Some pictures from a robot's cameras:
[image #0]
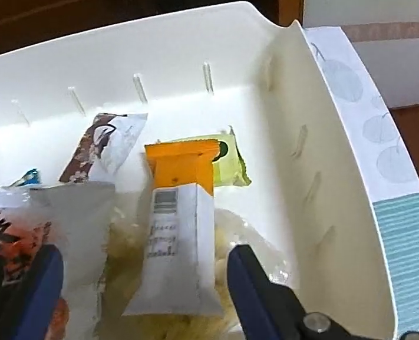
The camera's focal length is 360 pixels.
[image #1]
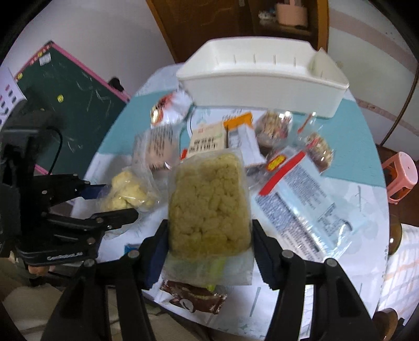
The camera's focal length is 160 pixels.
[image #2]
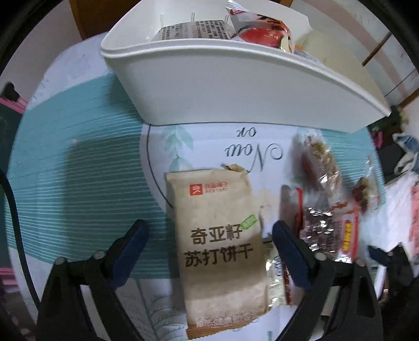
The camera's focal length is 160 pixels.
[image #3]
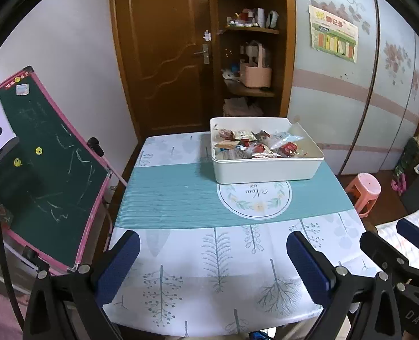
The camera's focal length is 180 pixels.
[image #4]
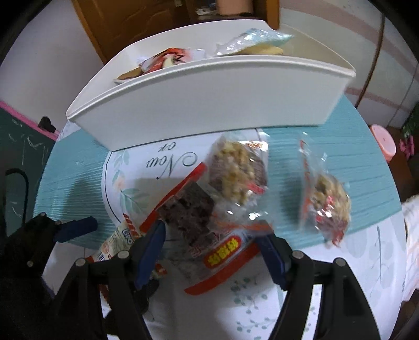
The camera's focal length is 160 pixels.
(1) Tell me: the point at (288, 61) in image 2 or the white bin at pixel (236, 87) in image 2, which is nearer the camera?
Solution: the point at (288, 61) in image 2
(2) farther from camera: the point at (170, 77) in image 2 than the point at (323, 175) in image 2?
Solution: no
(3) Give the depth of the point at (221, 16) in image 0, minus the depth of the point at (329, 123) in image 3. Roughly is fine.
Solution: -777 mm
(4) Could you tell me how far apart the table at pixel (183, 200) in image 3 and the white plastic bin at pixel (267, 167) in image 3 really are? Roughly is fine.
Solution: 227 mm
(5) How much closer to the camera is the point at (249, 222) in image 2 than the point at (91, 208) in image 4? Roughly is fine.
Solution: 55 mm
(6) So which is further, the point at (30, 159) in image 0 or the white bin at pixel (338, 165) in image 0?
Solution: the point at (30, 159) in image 0
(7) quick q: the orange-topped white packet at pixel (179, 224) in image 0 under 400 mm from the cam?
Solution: yes
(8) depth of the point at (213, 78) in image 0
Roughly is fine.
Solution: 303 mm
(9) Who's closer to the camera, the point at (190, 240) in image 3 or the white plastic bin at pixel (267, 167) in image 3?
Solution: the point at (190, 240) in image 3
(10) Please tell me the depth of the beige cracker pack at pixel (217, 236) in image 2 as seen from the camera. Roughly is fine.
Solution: 101 mm
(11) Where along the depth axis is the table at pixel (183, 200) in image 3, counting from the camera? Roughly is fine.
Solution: 439 mm
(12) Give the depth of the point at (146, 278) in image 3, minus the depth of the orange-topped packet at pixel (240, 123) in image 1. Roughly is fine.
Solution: 56 mm
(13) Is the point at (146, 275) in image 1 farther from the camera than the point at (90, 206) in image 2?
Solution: no
